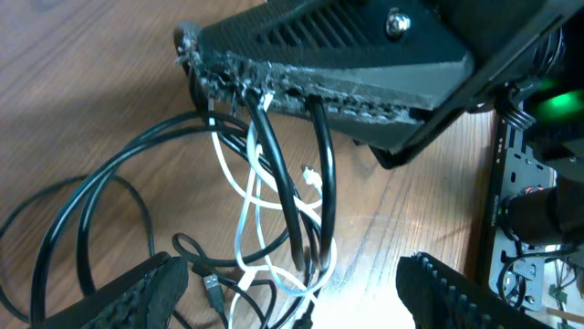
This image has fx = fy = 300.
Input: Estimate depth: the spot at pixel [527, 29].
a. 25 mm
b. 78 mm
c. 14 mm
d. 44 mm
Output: b
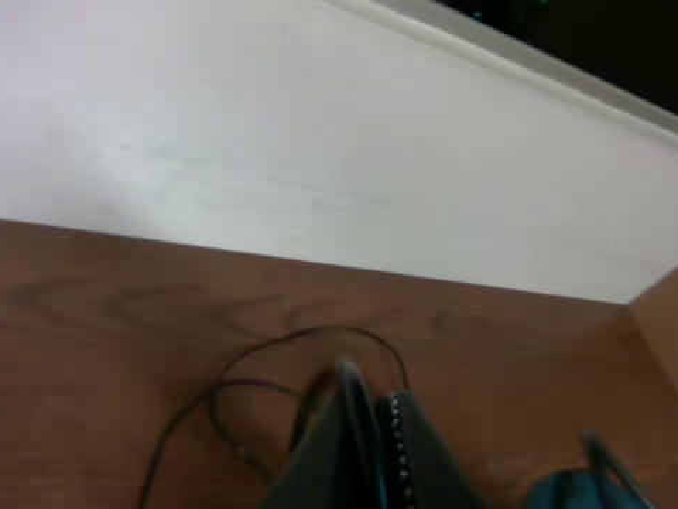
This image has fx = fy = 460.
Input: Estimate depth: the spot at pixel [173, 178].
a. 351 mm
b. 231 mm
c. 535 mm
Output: c
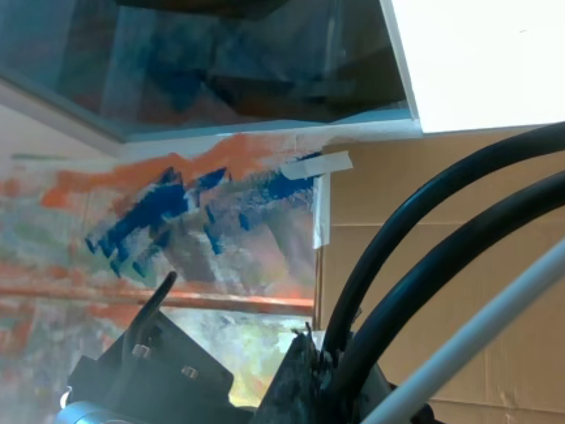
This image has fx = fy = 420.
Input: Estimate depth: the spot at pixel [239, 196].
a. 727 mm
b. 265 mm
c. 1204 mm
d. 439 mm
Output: c
